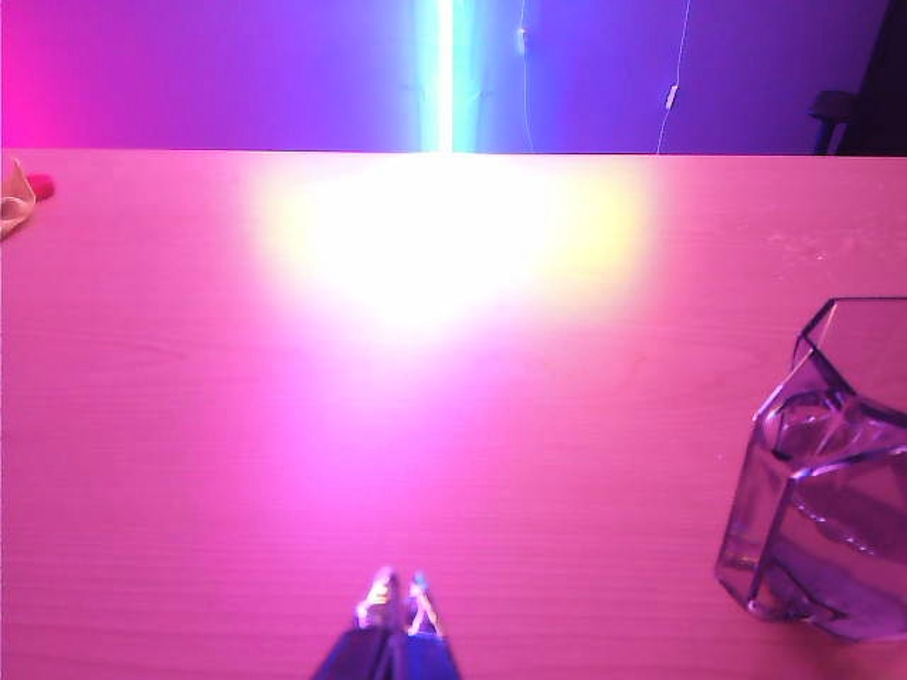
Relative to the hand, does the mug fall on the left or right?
Right, I think.
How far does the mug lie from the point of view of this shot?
Somewhere near 17.6 cm.
